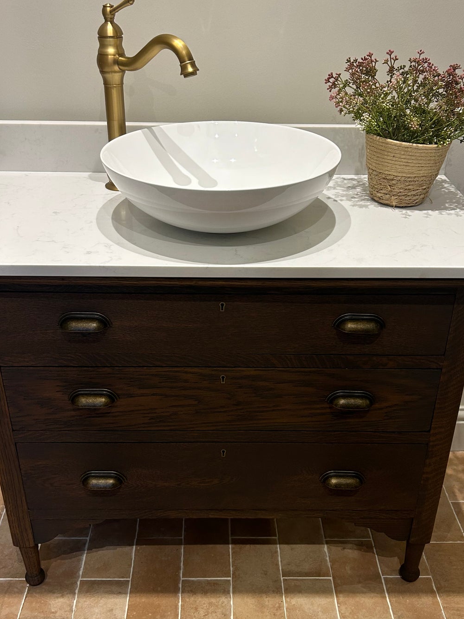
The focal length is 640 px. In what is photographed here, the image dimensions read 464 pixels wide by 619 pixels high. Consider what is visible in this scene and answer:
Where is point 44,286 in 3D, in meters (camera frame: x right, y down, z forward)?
(-0.33, -0.04, 1.15)

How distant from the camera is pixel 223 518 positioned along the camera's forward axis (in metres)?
1.71

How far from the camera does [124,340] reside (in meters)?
1.20

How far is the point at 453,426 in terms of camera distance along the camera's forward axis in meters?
1.32

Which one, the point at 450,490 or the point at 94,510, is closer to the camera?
the point at 94,510

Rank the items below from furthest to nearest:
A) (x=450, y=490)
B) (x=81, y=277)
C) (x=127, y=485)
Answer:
(x=450, y=490)
(x=127, y=485)
(x=81, y=277)

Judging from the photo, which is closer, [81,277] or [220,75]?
[81,277]

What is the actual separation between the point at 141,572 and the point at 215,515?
0.95 feet

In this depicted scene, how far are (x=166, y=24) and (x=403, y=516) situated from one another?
121 cm

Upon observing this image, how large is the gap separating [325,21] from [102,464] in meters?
1.07

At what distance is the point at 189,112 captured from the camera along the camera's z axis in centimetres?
150

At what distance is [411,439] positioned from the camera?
4.36 ft

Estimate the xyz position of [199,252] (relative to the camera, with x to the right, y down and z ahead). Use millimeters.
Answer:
(-58, -101, 1154)

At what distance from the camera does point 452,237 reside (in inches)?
48.0

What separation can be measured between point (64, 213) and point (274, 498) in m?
0.76

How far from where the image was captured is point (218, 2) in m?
1.39

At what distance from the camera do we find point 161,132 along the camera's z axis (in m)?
1.39

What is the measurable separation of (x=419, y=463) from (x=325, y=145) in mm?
695

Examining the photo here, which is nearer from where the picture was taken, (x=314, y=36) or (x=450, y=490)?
(x=314, y=36)

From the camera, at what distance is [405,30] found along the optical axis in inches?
56.1

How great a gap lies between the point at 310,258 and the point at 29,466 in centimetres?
74

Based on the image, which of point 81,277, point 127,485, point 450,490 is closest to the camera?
point 81,277

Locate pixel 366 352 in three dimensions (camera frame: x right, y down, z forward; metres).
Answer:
(0.25, 0.08, 1.22)
